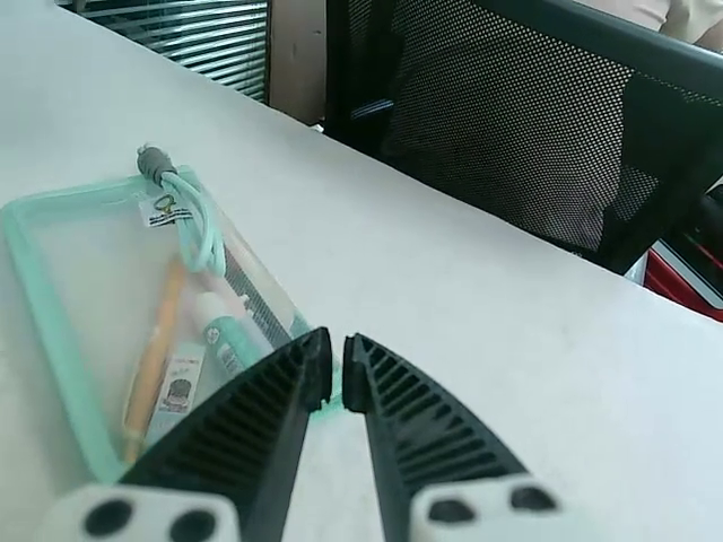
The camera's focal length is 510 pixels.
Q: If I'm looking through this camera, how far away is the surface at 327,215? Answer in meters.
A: 0.420 meters
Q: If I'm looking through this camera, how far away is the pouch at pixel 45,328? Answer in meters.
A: 0.272 meters
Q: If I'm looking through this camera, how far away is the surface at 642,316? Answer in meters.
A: 0.431 meters
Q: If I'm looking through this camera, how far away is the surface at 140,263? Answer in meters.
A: 0.324 meters
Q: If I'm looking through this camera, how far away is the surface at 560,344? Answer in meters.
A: 0.375 meters
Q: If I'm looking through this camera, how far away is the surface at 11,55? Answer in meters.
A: 0.479 meters
